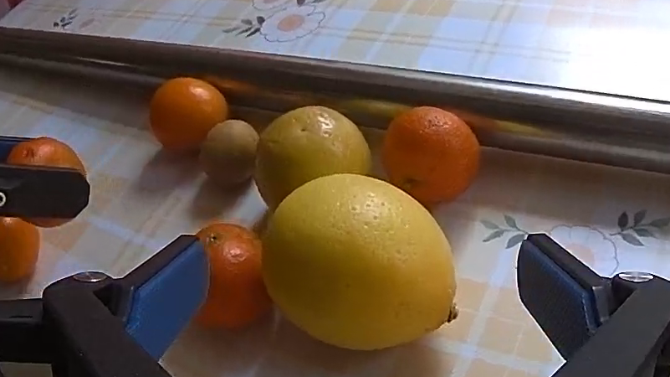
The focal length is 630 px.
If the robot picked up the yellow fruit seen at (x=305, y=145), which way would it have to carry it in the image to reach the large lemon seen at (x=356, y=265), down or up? Down.
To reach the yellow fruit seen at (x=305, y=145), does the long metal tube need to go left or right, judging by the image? Left.
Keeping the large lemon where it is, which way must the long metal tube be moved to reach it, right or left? Left.
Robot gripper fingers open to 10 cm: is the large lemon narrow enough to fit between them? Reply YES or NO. YES.
